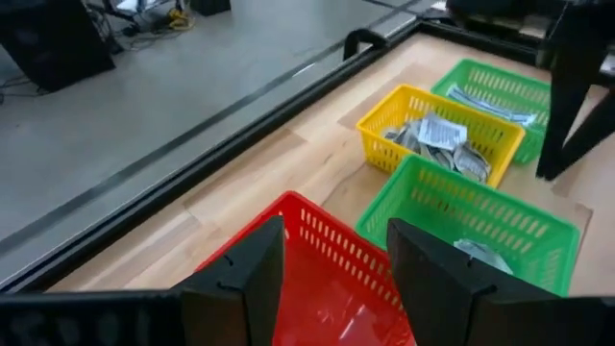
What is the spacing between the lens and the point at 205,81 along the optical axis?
215.4 centimetres

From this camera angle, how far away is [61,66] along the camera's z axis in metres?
2.049

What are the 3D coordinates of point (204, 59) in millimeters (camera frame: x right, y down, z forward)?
(-809, -891, 2365)

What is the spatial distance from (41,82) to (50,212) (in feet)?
3.717

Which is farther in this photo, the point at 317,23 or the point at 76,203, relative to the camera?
the point at 317,23

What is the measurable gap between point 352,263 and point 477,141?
23.0 cm

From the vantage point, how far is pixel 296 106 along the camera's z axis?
0.455 m

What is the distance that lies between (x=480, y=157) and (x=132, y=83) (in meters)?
2.390

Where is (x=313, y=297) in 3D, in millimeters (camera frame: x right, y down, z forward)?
(3, 108, 275)

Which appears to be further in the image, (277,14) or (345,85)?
(277,14)

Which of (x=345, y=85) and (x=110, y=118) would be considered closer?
(x=345, y=85)

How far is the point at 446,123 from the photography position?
0.353 meters

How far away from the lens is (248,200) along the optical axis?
35.5 cm

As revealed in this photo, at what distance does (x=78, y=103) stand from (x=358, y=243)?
7.846 ft

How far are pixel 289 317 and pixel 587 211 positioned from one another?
0.335 meters

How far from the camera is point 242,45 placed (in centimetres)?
249.7

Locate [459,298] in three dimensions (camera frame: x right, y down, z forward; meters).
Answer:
(0.031, 0.025, 0.064)

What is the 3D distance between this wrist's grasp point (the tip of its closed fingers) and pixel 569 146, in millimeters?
161

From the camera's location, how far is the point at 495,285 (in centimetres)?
6.2

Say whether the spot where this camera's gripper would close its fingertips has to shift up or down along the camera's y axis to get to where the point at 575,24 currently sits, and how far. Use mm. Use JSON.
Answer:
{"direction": "up", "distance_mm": 98}

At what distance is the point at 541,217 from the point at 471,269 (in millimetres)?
254

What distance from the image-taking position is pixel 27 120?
1.886 meters

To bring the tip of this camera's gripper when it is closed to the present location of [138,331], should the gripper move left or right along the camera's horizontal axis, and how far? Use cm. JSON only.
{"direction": "left", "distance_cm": 3.0}

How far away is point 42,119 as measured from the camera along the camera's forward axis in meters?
1.891

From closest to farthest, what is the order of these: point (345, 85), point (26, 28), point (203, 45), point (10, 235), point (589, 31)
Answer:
point (589, 31)
point (345, 85)
point (10, 235)
point (26, 28)
point (203, 45)

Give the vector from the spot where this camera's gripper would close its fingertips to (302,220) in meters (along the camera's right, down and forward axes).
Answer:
(-0.018, 0.023, 0.183)

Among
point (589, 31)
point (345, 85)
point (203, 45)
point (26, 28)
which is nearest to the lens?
point (589, 31)
